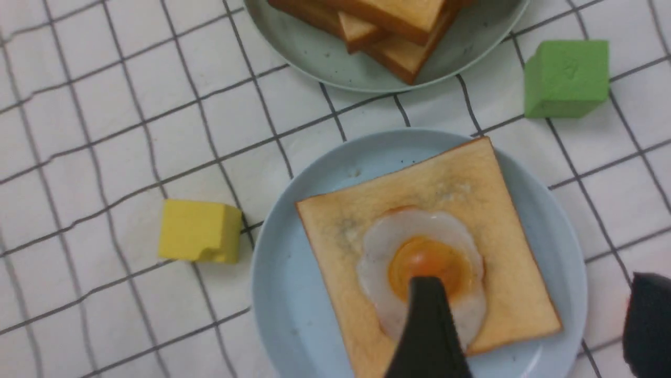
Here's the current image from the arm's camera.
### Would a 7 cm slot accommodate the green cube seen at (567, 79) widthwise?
Yes

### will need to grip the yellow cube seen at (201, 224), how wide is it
Roughly 4.4 cm

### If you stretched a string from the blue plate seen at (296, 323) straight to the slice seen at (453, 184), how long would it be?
Roughly 12.3 cm

